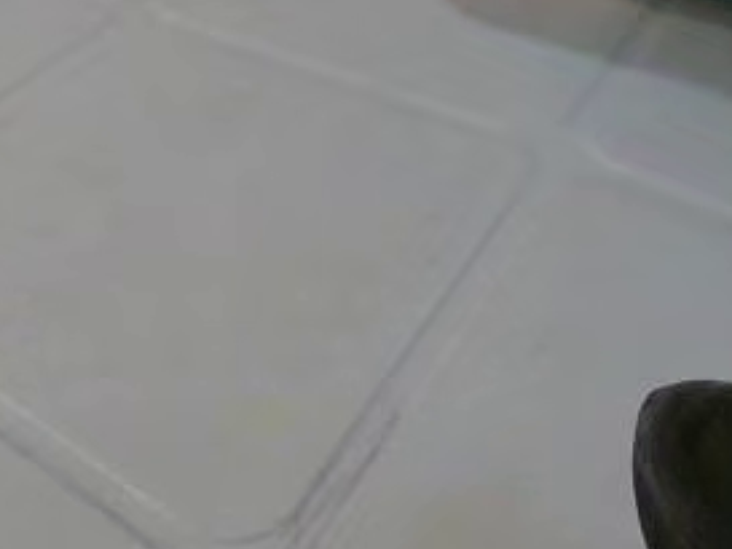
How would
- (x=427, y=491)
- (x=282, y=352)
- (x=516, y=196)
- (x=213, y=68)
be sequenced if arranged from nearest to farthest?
(x=427, y=491) → (x=282, y=352) → (x=516, y=196) → (x=213, y=68)

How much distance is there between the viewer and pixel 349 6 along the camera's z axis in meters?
0.258

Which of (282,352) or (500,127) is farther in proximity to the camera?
(500,127)

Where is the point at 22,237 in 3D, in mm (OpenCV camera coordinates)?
(-60, -7, 187)

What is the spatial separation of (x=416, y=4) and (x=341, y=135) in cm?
5.9

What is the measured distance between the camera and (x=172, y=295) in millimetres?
176

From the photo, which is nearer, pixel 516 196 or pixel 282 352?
pixel 282 352

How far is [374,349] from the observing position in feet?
0.549

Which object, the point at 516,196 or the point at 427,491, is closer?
the point at 427,491

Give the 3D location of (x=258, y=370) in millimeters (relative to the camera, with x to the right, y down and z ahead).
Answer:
(-16, 15, 163)

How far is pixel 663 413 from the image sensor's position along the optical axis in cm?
10.6

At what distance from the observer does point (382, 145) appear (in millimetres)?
212

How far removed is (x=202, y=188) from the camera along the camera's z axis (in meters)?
0.200

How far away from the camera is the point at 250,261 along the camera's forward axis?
18.3 cm

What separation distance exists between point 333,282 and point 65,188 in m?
0.057

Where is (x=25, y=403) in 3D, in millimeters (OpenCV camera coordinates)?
(-50, 19, 156)

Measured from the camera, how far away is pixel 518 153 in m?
0.210

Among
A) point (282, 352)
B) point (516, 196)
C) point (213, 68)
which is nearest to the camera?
point (282, 352)

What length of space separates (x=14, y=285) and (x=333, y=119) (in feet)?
0.244

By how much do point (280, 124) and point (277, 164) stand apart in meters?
0.015

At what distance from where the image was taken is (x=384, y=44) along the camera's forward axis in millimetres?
244

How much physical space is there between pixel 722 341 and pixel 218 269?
0.079 metres
